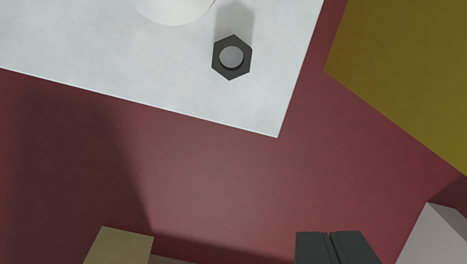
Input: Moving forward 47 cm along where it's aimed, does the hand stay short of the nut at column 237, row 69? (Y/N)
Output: N
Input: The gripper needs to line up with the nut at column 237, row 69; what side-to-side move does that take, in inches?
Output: Left: 1.0 in
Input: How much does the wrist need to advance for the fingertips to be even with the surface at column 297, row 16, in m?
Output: 0.296 m
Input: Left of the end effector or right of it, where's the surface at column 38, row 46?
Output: Left
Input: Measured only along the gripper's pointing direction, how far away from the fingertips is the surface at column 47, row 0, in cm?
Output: 29.1 cm
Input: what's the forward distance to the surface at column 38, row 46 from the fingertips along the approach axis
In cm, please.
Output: 28.9 cm
